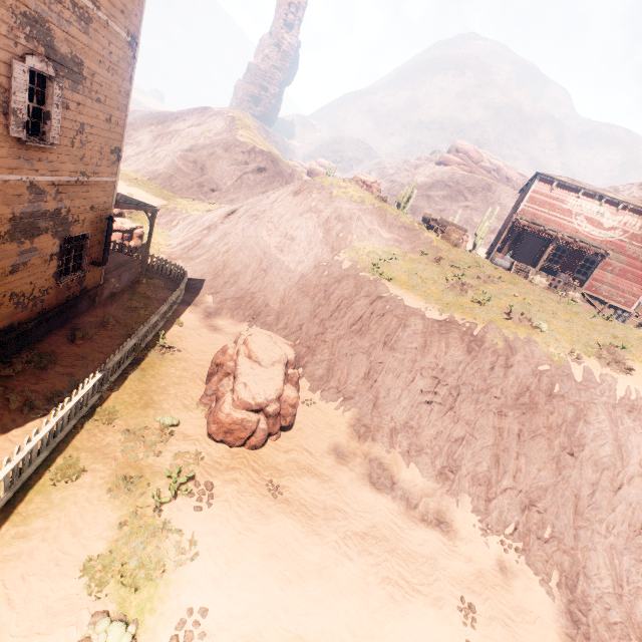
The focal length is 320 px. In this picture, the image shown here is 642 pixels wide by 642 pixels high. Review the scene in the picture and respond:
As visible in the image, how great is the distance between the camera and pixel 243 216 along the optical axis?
73.5 ft

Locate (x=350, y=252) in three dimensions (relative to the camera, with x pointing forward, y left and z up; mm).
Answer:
(18109, -1669, 3877)

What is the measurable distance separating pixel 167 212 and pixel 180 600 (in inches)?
1065

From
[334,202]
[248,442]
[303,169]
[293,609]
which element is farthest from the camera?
[303,169]

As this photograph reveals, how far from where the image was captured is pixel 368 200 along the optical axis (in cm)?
2178

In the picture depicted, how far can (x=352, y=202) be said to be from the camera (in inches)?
810

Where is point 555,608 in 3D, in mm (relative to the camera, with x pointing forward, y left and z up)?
(8383, -6117, -7505)

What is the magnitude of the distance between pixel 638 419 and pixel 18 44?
746 inches

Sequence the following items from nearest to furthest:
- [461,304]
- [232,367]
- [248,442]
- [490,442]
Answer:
[248,442] → [232,367] → [490,442] → [461,304]

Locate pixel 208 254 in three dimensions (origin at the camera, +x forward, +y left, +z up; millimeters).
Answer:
(20172, 7092, 4192)

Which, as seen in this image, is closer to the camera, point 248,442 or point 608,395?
point 248,442

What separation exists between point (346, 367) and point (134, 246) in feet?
48.0

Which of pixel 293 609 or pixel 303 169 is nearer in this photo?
pixel 293 609

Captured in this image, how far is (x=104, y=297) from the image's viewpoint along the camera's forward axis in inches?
520

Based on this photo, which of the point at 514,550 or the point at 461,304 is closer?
the point at 514,550

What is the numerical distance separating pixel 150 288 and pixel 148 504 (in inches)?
457

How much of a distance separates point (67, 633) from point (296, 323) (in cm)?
1195

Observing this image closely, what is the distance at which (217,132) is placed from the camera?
4856 centimetres

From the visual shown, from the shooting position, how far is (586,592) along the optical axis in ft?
28.7

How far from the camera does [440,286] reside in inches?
633

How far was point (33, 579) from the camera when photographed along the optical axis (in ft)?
17.2

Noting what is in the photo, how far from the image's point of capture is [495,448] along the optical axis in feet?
35.9

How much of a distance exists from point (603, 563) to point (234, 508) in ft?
34.3
